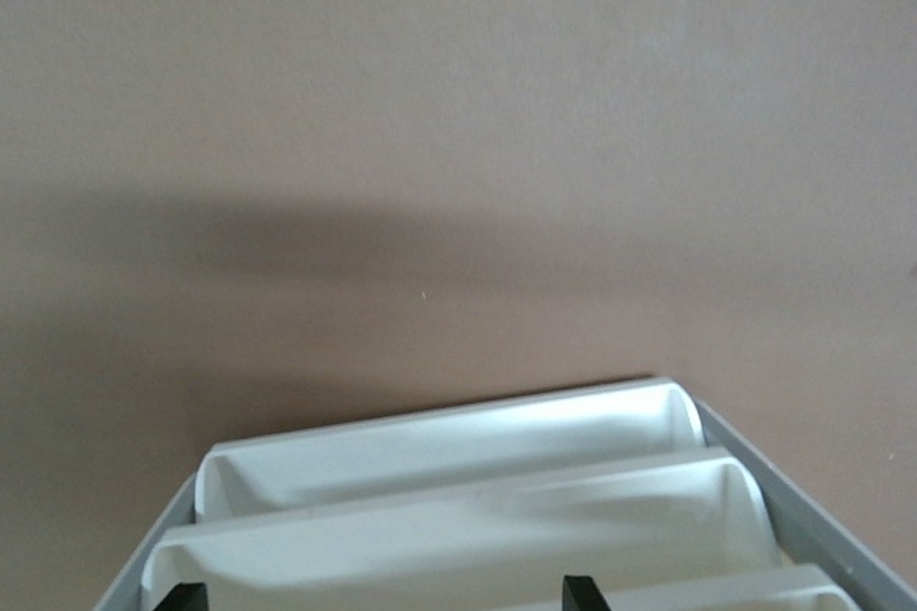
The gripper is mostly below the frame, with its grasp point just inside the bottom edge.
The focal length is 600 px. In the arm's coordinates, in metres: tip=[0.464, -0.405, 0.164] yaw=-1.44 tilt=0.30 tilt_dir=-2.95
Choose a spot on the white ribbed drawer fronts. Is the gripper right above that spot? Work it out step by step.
White ribbed drawer fronts: pixel (461, 522)
Going straight down, the gripper lands at: (400, 362)
Error right in the picture ≈ 0.026 m
Error up in the picture ≈ -0.038 m
Picture right, in the arm's axes = (cos(yaw), sin(yaw)) = (cos(-1.44), sin(-1.44)) = (0.130, -0.991)
Picture up, in the arm's axes = (-sin(yaw), cos(yaw)) = (0.991, 0.130)
Move = error right × picture right + error up × picture up = 0.026 × (0.130, -0.991) + (-0.038) × (0.991, 0.130) = (-0.034, -0.031) m
Target = tip + move = (0.464, -0.405) + (-0.034, -0.031) = (0.430, -0.436) m
Length of the move = √((-0.034)² + (-0.031)²) = 0.046 m
Lined up (within 0.02 m)? 0.046 ≥ 0.02, so no
